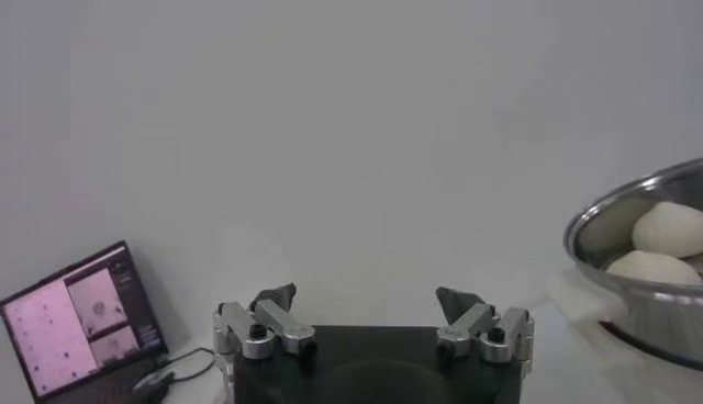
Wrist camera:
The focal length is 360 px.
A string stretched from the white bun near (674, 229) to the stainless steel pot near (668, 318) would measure 182 mm.
